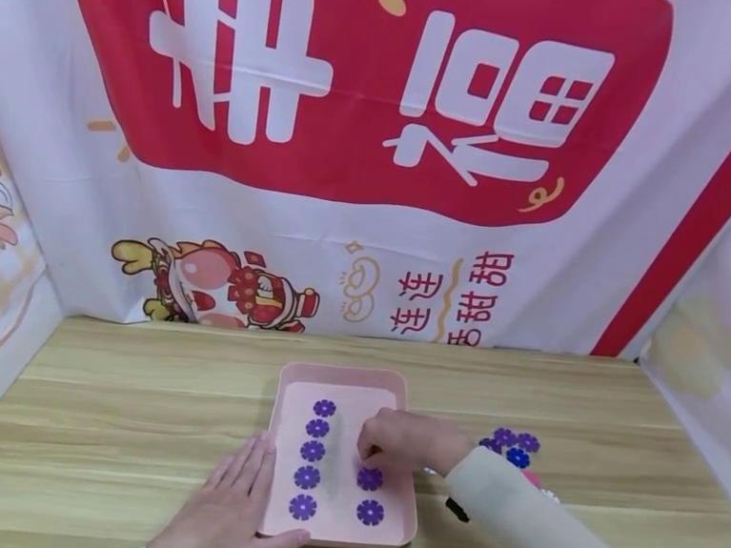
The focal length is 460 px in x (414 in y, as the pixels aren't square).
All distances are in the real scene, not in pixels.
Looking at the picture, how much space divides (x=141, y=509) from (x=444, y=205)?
582mm

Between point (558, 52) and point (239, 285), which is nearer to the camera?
point (558, 52)

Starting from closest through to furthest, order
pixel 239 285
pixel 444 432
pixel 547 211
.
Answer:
pixel 444 432
pixel 547 211
pixel 239 285

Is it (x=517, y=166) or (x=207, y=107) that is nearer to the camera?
(x=207, y=107)

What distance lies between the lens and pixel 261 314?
78.4 centimetres

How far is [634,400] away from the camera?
2.531 feet

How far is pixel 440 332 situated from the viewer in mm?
814

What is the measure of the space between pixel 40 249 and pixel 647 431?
0.96m

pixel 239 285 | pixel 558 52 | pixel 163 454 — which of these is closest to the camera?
pixel 558 52

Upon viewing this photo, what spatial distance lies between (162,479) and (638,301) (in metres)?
0.78

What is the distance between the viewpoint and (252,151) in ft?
1.93

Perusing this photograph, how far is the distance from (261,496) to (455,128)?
537mm

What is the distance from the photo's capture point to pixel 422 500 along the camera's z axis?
55.7cm

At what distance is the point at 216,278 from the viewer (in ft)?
2.37

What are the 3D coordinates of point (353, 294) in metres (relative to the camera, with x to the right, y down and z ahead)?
(-0.020, 0.037, 0.743)

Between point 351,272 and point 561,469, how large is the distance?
432 millimetres

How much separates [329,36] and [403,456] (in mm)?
510

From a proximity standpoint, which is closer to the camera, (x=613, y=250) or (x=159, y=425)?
(x=159, y=425)

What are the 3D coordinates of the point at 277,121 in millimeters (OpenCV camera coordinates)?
(-107, -203, 564)

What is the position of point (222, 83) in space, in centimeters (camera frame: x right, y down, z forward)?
(-16.0, -23.6, 52.2)

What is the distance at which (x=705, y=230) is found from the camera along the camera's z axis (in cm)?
68.2

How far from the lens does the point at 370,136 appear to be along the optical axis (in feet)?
1.94

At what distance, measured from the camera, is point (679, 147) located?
596 mm
